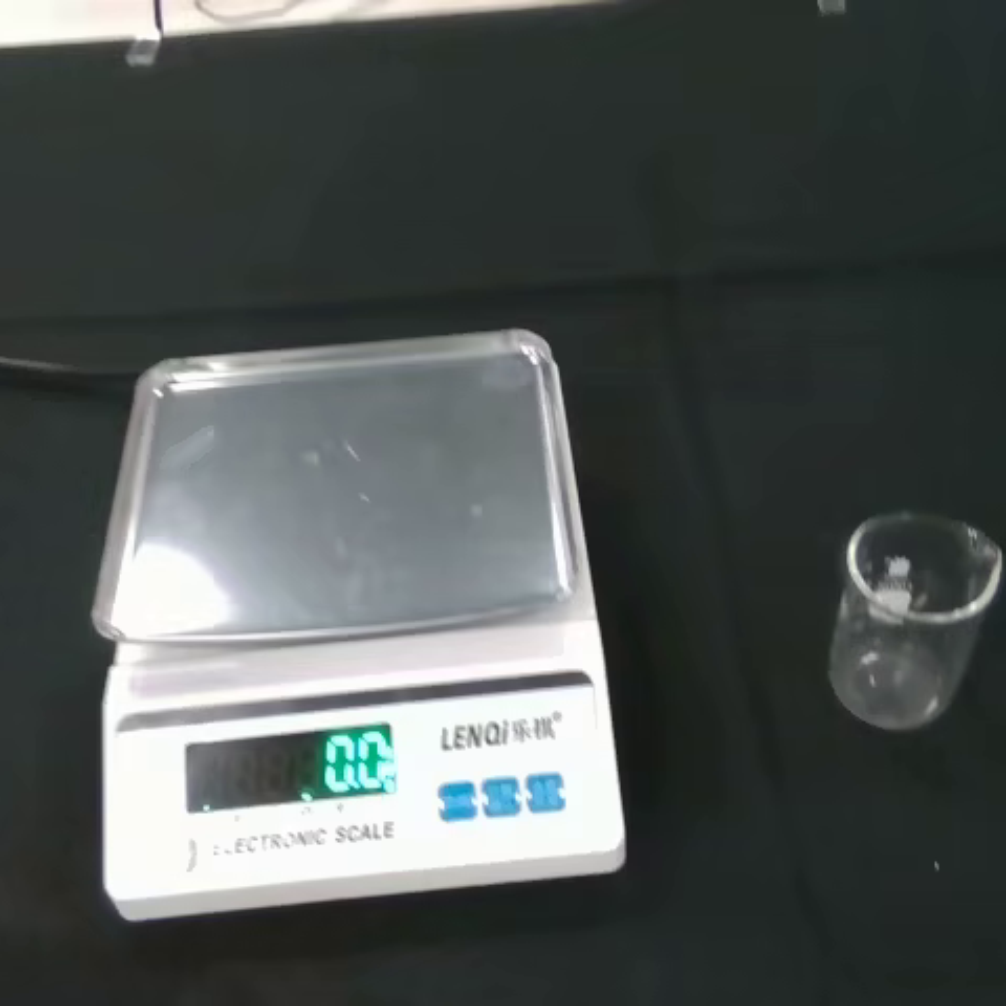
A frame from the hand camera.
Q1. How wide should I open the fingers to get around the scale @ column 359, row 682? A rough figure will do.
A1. 18 cm

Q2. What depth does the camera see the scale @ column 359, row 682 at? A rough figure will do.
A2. 48 cm

